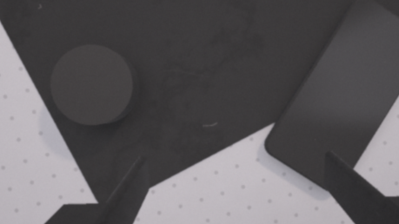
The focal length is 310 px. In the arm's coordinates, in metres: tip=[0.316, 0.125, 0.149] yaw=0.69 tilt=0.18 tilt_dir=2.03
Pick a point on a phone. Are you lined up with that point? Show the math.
Phone: at (347, 89)
Where the gripper would land: (223, 148)
Gap right in the image ≈ 0.099 m
Gap up in the image ≈ 0.045 m
Image right, in the arm's axes = (cos(yaw), sin(yaw)) = (cos(0.69), sin(0.69)) = (0.771, 0.637)
Image up, in the arm's axes = (-sin(yaw), cos(yaw)) = (-0.637, 0.771)
Move = gap right · image right + gap up · image up = 0.099 · (0.771, 0.637) + 0.045 · (-0.637, 0.771) = (0.048, 0.098) m
Goal = tip + move = (0.316, 0.125) + (0.048, 0.098) = (0.364, 0.223) m
Length of the move = √(0.048² + 0.098²) = 0.109 m
Lined up (within 0.02 m)? 0.109 ≥ 0.02, so no
